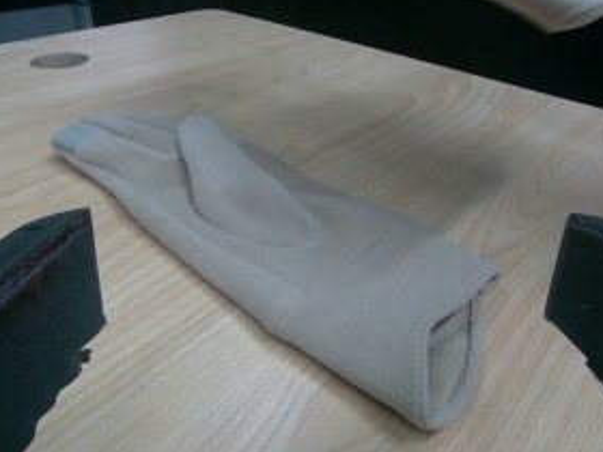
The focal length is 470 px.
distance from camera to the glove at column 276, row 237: 21 centimeters
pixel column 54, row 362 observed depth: 7 centimeters
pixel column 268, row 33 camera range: 51 centimeters
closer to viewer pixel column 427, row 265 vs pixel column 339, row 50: Pixel column 427, row 265
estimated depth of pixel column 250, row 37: 49 centimeters
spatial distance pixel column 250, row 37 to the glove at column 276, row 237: 35 centimeters
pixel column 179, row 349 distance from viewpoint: 16 centimeters
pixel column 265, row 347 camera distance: 16 centimeters
